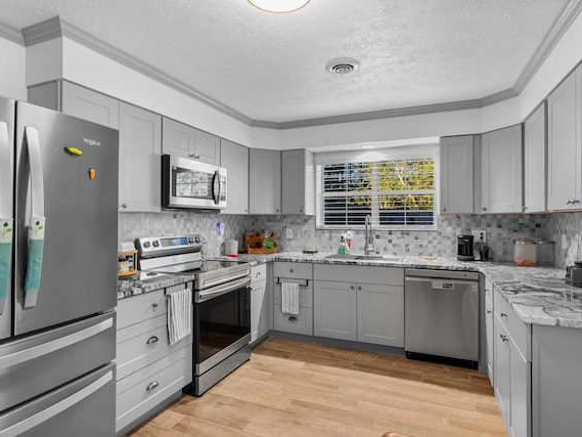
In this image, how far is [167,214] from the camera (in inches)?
131

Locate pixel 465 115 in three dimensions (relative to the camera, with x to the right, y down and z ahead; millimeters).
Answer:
(1772, -1045, 3493)

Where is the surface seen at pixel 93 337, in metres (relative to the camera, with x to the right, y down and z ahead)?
(-0.99, 0.60, 1.77)

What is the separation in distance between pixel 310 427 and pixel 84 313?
1.53 metres

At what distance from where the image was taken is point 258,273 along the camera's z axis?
3645mm

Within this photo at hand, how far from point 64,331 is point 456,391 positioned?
8.83 feet

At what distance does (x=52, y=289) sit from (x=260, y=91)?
2382 mm

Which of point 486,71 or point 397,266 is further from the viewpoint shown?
point 397,266

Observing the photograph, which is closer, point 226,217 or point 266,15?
point 266,15

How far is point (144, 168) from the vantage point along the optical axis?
2708 millimetres

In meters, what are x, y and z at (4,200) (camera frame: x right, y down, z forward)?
(-1.10, -0.07, 1.36)

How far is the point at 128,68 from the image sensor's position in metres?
2.57

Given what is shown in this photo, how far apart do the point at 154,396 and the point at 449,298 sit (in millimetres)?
2515

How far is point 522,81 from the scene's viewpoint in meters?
2.85

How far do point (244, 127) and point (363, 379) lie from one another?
9.66 ft

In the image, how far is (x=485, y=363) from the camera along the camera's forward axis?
2.99m

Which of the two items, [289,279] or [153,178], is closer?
[153,178]

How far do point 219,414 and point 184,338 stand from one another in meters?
0.58

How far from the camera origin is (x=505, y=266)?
121 inches

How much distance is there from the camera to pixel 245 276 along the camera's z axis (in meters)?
3.27

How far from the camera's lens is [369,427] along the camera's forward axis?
224 cm

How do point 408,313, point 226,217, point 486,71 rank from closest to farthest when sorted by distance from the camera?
1. point 486,71
2. point 408,313
3. point 226,217

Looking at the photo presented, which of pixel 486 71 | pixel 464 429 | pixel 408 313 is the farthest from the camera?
pixel 408 313
